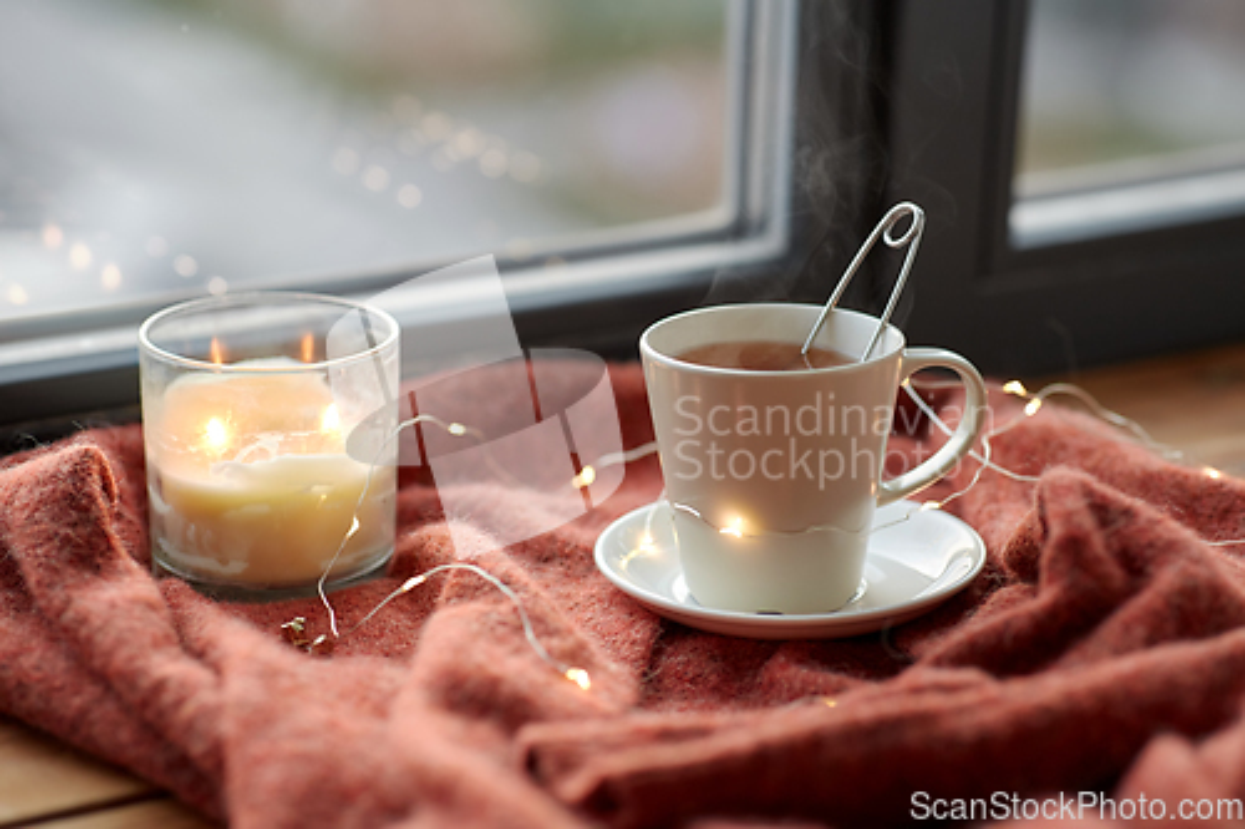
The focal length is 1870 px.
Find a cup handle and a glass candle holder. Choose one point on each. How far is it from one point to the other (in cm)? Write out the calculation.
Cup handle: pixel (957, 439), depth ~ 66.7 cm
Glass candle holder: pixel (270, 441), depth ~ 66.5 cm
Difference in the image plane ~ 24.5 cm
Depth difference = 66.7 - 66.5 = 0.2 cm
Distance = sqrt(difference in the image plane**2 + depth difference**2) = sqrt(24.5**2 + 0.2**2) = 24.5 cm
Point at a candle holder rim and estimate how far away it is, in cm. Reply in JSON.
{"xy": [252, 297], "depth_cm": 71.9}
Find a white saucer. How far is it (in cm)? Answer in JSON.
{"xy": [885, 601], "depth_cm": 65.8}
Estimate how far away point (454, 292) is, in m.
0.86
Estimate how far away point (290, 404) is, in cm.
67.0
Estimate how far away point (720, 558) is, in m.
0.65
